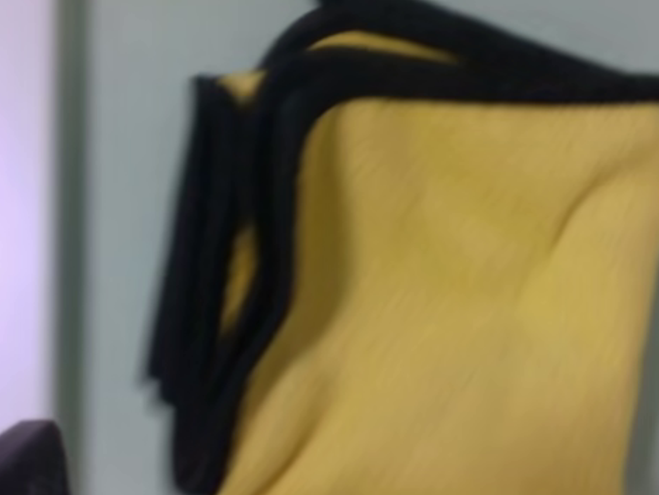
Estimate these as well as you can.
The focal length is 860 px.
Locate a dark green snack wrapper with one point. No dark green snack wrapper in this image
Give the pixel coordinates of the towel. x=465, y=323
